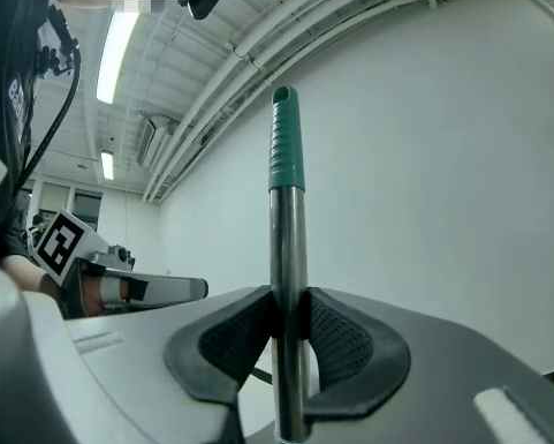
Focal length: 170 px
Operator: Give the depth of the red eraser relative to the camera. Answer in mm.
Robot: The camera can't see the red eraser from here.
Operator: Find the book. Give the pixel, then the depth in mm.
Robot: This image doesn't seem to have a book in it.
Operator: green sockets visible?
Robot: No
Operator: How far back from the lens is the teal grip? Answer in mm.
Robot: That's 103 millimeters.
